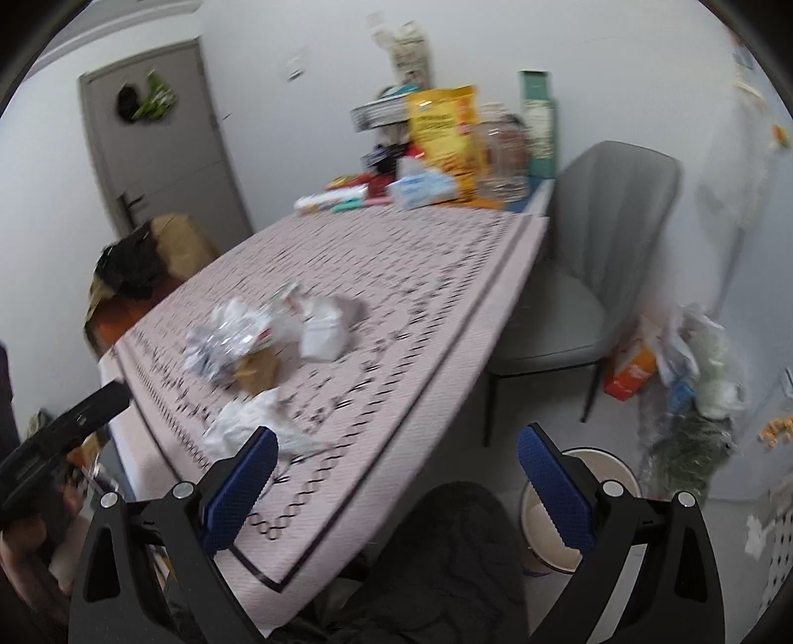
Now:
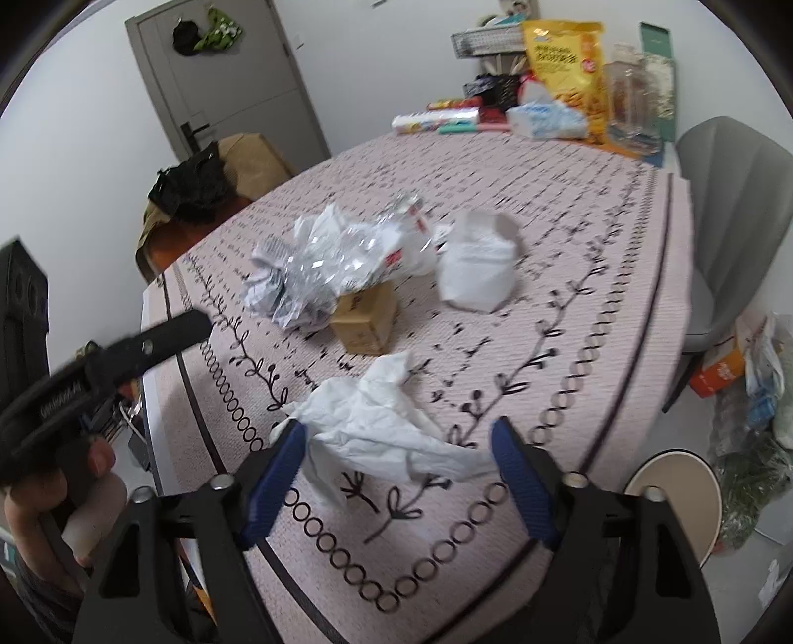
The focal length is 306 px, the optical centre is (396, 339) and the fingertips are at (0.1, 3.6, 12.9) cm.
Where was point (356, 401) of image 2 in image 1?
[243, 412]
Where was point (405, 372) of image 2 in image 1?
[276, 400]
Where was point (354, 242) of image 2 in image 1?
[245, 325]
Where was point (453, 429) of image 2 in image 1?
[306, 430]
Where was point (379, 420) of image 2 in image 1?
[254, 420]
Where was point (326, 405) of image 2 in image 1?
[228, 415]
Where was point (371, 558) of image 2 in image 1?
[262, 508]
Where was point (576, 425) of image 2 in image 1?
[380, 421]
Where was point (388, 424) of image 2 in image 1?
[258, 422]
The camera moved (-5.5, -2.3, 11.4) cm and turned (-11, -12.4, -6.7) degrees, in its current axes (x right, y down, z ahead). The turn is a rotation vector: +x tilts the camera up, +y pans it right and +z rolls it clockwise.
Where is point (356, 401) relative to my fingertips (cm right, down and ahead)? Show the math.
Match in image 1: (243, 412)
Lens distortion: too large to triangulate
Estimated depth ≈ 12.0 cm
Right of the camera = (x - centre x) × depth / focal length = (356 - 396) × 12.0 / 306 = -1.6 cm
Down from the camera = (y - centre y) × depth / focal length = (401 - 339) × 12.0 / 306 = 2.4 cm
Offset = (right, down, depth) - fingertips = (-1.6, 2.4, 12.0) - (0.1, 3.6, 12.9) = (-1.7, -1.2, -0.9) cm
If I closed now, would that point be between the fingertips? maybe
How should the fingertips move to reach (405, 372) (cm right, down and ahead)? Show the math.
Match in image 1: (276, 400)
Lens distortion: too large to triangulate
Estimated depth ≈ 15.2 cm
Right of the camera = (x - centre x) × depth / focal length = (405 - 396) × 15.2 / 306 = 0.4 cm
Down from the camera = (y - centre y) × depth / focal length = (372 - 339) × 15.2 / 306 = 1.6 cm
Offset = (right, down, depth) - fingertips = (0.4, 1.6, 15.2) - (0.1, 3.6, 12.9) = (0.3, -2.0, 2.3) cm
If I closed now, would that point be between the fingertips? no
